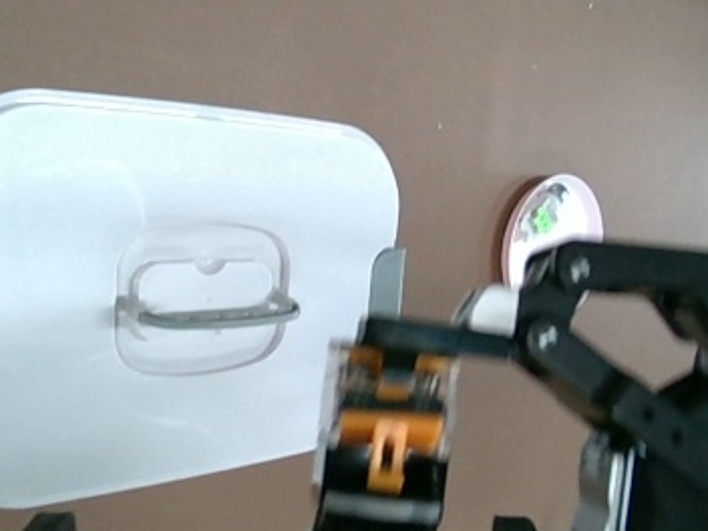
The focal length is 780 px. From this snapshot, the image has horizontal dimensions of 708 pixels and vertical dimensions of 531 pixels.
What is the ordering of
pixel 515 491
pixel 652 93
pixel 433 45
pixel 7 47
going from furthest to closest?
1. pixel 652 93
2. pixel 515 491
3. pixel 433 45
4. pixel 7 47

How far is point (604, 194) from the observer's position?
102.3 cm

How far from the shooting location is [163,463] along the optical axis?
490 millimetres

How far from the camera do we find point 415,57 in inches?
30.70

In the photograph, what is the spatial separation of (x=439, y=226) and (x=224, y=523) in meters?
0.371

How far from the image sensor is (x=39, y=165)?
1.359ft

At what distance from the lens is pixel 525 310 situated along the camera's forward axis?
0.703 feet

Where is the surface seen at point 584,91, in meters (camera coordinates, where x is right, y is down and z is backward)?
(0.283, -0.214, -0.966)

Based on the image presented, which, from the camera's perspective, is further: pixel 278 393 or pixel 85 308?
pixel 278 393

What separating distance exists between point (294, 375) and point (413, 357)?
34.7 cm

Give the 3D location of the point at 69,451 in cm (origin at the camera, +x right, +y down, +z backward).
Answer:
(-16.6, 10.8, -44.7)

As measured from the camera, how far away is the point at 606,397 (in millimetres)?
200

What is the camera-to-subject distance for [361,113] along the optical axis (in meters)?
0.746

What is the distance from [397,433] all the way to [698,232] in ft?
3.726

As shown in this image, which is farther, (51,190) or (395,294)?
(395,294)

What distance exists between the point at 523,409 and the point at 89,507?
555 mm

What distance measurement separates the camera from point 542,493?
3.374 feet

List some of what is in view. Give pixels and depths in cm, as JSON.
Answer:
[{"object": "switch", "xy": [383, 475], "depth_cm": 19.0}, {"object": "box", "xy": [85, 240], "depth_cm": 43.7}]
